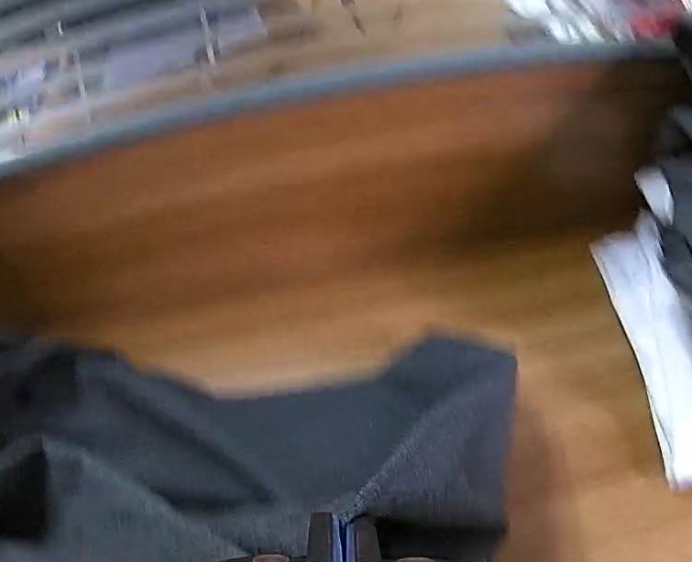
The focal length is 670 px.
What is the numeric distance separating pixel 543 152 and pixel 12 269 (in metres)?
0.363

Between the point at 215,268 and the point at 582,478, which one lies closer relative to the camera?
the point at 582,478

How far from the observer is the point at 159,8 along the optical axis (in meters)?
0.344

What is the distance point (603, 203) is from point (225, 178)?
261 millimetres

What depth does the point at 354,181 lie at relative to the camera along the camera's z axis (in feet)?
1.404

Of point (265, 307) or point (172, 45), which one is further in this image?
point (265, 307)

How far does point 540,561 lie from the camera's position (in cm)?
32.3

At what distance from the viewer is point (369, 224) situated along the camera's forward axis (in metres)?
0.453

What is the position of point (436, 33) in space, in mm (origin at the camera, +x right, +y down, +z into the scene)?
(52, -144, 378)

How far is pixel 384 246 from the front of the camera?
465 millimetres

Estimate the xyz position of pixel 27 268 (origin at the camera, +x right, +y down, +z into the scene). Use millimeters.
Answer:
(-216, -13, 434)

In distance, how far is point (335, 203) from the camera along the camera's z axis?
17.20 inches

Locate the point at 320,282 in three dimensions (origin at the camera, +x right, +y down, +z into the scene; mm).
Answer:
(-18, 1, 478)

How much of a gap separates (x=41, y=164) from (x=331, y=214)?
0.186 m

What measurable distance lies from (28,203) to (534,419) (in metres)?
0.336

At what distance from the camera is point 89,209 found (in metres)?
0.412

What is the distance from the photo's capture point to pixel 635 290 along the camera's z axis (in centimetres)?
42.4

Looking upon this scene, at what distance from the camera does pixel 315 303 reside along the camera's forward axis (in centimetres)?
47.0

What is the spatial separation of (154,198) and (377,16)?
17.3cm

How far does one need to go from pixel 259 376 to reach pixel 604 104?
0.282 metres
